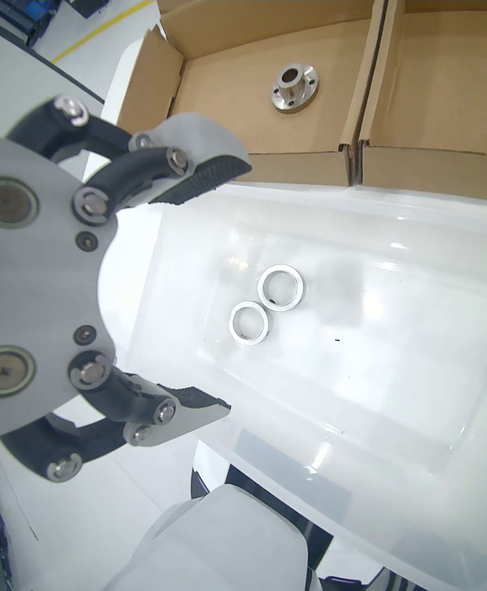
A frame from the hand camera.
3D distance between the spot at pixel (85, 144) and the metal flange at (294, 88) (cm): 26
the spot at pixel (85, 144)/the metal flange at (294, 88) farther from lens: metal flange at (294, 88)
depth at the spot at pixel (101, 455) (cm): 7
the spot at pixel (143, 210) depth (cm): 36
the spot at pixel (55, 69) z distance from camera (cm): 53
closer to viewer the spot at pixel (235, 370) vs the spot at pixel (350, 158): spot at pixel (350, 158)
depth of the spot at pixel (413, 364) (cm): 18
